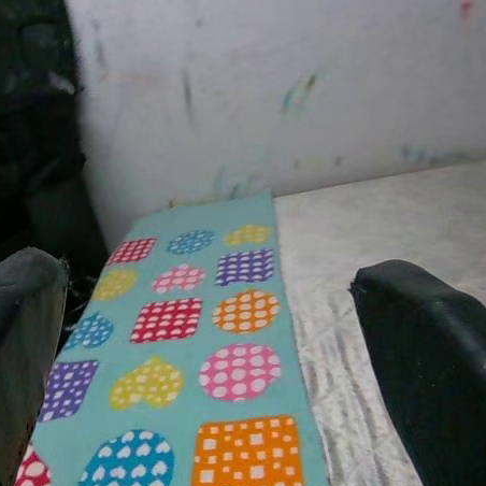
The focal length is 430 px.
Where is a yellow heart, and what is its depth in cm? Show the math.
Location: (154, 382)
Edges: (116, 410), (177, 369)
Apparent size = √((177 − 116)² + (410 − 369)²) = 73 px
Real size ≈ 11.6 cm
Depth = focal length × real size ÷ apparent size = 430 × 11.6 ÷ 73 = 68.3 cm
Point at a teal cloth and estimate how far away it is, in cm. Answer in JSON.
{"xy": [66, 443], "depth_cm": 63.3}
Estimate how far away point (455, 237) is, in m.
0.861
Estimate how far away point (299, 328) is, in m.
0.738
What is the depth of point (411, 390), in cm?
8.0
